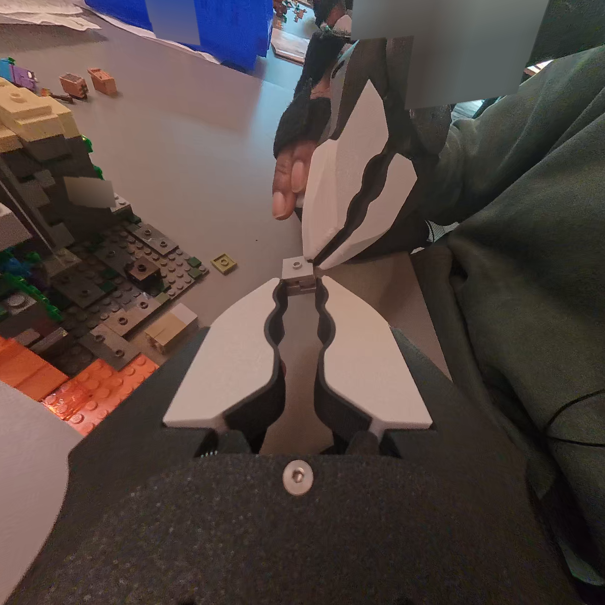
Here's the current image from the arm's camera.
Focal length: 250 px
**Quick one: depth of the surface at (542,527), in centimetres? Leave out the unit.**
16.9

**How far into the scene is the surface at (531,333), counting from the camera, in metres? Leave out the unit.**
0.193

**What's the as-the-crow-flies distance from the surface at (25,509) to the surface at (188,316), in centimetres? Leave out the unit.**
11.6

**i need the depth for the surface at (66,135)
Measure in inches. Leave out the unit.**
5.7

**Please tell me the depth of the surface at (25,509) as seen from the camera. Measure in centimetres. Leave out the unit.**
12.0

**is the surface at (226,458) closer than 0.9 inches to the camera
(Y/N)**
N.

